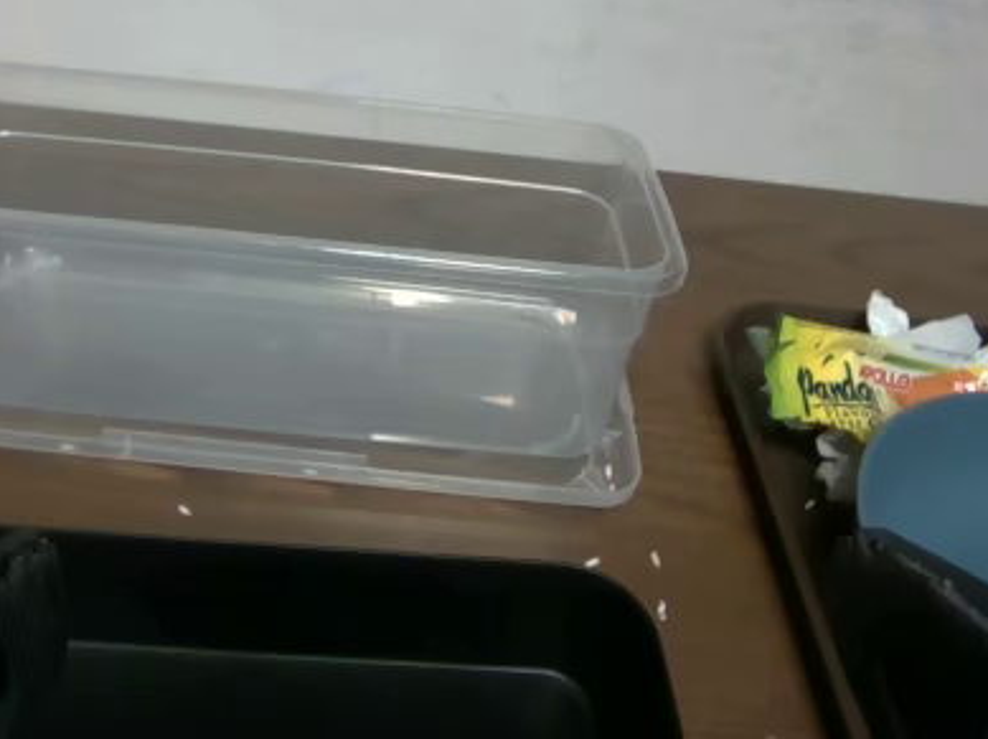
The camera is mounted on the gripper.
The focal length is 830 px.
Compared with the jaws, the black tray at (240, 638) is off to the left.
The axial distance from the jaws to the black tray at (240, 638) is 0.110m.
